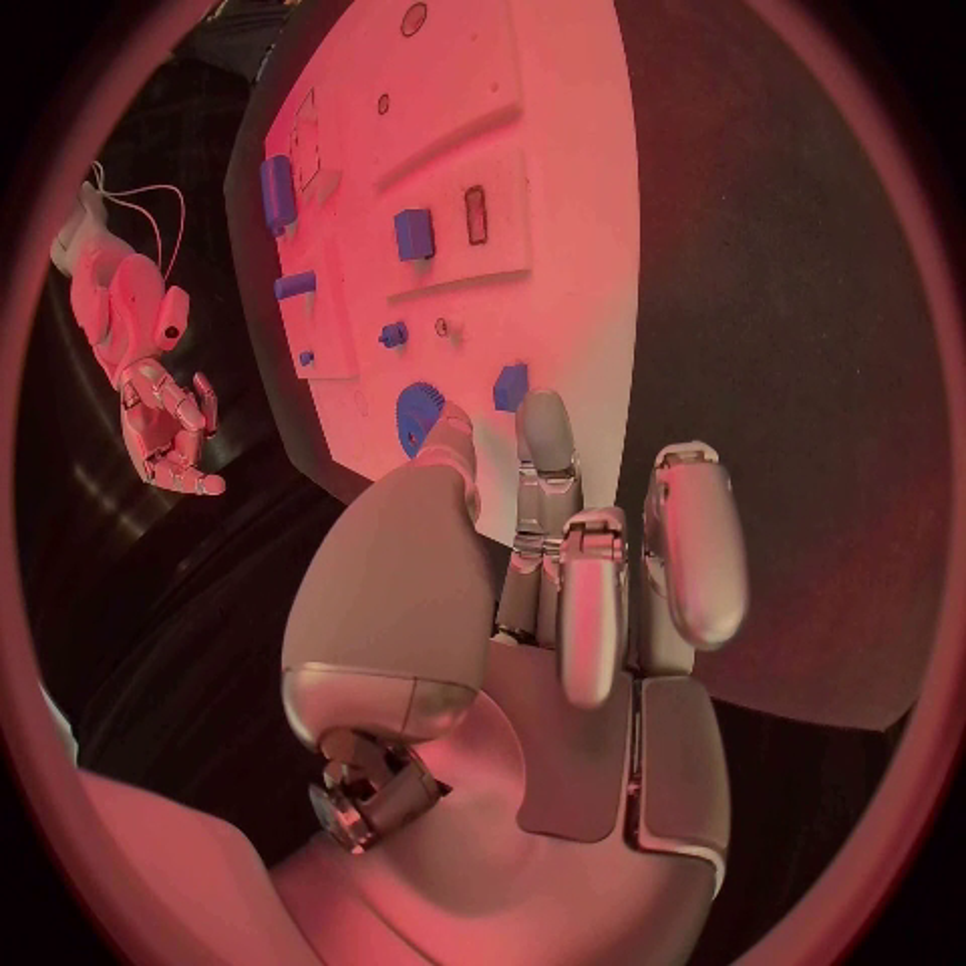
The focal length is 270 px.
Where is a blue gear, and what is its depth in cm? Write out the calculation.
Location: (421, 403)
Edges: (398, 440), (431, 385)
Size in the image = sqrt((431 - 398)**2 + (440 - 385)**2) = 64 px
Real size ~ 4.7 cm
Distance from the camera = focal length * real size / size in the image = 270 * 4.7 / 64 = 19.8 cm
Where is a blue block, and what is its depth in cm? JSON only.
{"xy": [413, 226], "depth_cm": 11.7}
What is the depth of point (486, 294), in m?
0.139
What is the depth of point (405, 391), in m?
0.195
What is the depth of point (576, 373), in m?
0.133
